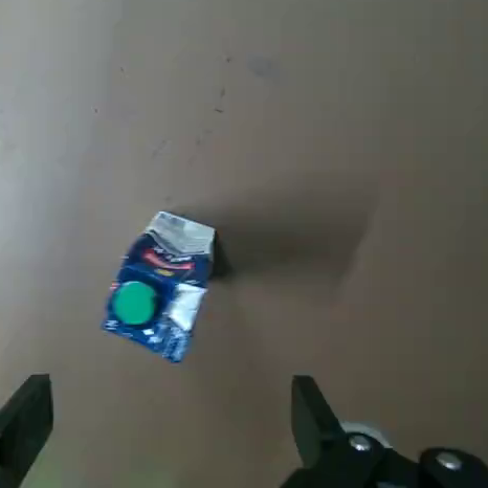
To line the gripper up with the milk carton at (159, 297), it needs to move 2 cm left.
The milk carton at (159, 297) lies ahead of the gripper tips, along the gripper axis, by 16 cm.
